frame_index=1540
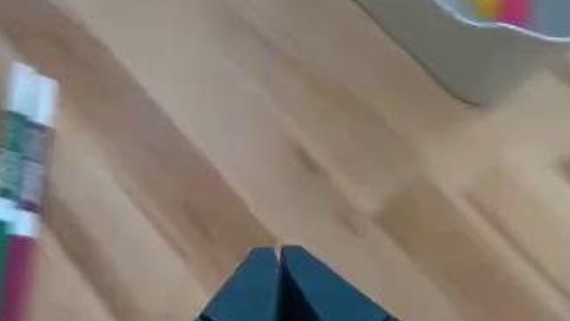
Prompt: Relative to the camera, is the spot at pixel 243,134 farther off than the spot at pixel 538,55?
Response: yes

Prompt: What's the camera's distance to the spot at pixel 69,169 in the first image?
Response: 28.9 centimetres

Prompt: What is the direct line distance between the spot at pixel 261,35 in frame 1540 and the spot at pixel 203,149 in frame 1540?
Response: 7.7 centimetres

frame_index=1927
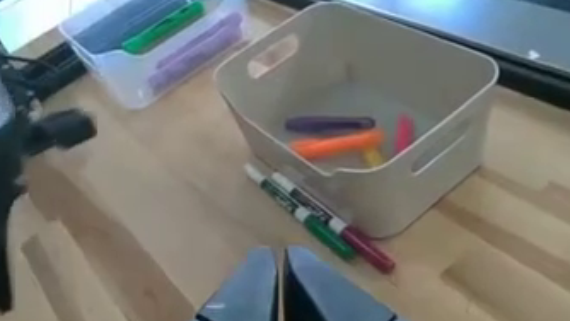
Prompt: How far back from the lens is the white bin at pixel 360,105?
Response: 51.8 centimetres

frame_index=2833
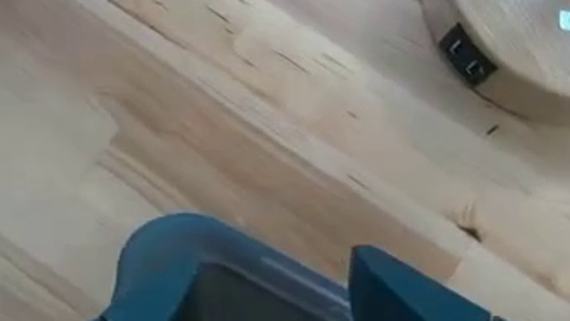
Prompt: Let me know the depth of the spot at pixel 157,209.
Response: 25.8 centimetres

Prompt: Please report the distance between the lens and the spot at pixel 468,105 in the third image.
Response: 28.5 centimetres

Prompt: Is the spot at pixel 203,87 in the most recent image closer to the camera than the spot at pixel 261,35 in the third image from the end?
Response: yes

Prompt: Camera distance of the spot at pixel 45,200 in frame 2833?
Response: 25.4 centimetres

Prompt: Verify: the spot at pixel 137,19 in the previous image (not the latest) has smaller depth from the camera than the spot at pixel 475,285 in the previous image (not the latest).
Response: no

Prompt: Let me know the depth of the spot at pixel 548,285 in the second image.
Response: 35.8 centimetres

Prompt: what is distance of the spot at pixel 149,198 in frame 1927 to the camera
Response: 50.0 centimetres

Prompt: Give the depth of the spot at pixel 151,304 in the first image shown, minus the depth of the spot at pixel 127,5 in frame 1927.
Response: -43.5 centimetres

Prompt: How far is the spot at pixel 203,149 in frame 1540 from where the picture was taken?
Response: 29.7 centimetres

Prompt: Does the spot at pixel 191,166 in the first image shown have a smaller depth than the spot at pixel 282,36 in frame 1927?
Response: yes

